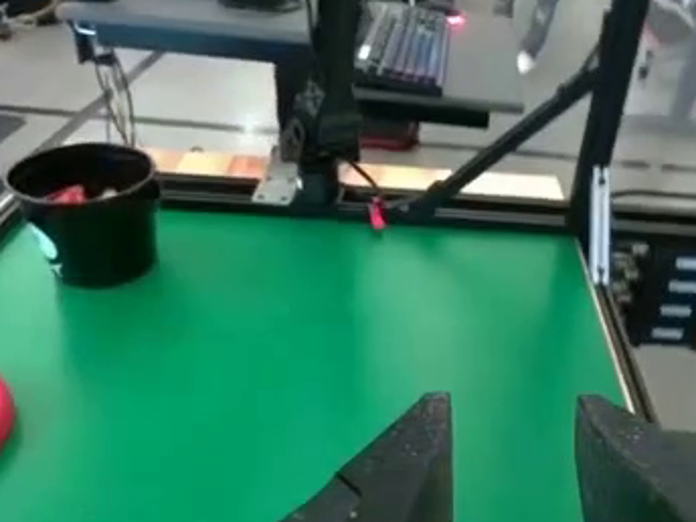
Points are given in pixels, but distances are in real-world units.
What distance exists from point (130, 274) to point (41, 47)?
12.200ft

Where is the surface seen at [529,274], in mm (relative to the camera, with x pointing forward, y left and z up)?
(800, -227, -16)

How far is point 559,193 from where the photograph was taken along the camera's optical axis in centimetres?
97.6

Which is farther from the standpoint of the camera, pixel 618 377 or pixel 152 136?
pixel 152 136

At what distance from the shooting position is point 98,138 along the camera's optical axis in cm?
306.1

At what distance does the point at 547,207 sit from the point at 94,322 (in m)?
0.597

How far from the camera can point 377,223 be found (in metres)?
0.886

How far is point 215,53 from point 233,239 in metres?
0.456

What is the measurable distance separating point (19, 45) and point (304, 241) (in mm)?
3787

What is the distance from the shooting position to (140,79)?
12.065 ft

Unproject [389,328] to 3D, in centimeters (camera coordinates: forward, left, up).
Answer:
(71.4, -4.7, -7.4)

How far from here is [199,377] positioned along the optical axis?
0.656m

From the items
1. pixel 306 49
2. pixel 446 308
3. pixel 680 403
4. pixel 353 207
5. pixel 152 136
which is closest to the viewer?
pixel 446 308

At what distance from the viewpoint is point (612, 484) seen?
81mm

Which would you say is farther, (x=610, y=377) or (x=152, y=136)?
(x=152, y=136)

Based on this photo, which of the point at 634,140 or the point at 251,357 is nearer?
the point at 251,357

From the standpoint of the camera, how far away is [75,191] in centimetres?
81.4

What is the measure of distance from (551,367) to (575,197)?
0.295 metres

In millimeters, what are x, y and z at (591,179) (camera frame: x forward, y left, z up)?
(823, -317, 108)

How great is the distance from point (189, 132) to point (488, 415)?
2786 millimetres

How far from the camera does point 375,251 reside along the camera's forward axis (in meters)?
0.837

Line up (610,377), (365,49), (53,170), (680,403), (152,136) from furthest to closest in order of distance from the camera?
(152,136) → (680,403) → (365,49) → (53,170) → (610,377)

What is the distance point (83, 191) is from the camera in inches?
32.37
